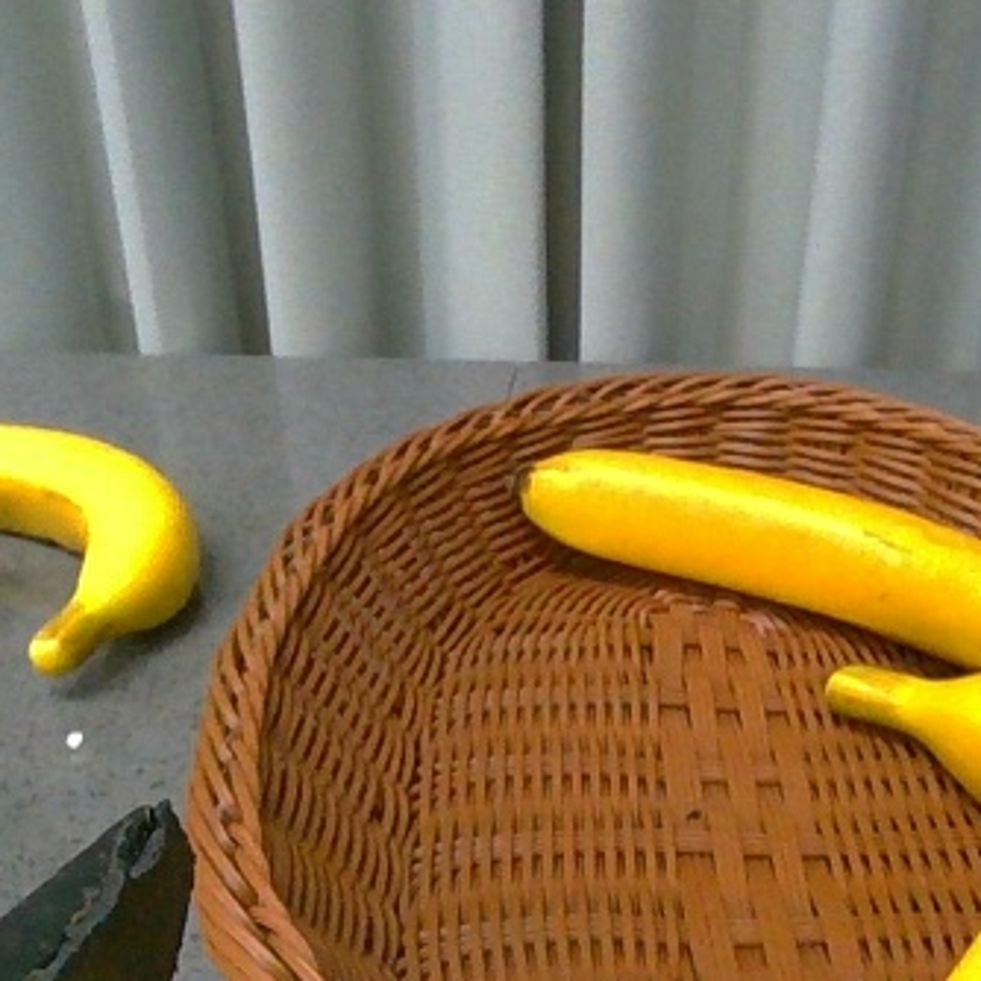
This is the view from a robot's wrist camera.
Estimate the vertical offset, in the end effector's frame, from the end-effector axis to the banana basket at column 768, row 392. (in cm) down by 8.9
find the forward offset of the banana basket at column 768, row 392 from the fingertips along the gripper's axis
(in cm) 32.4
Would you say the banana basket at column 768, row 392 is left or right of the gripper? right
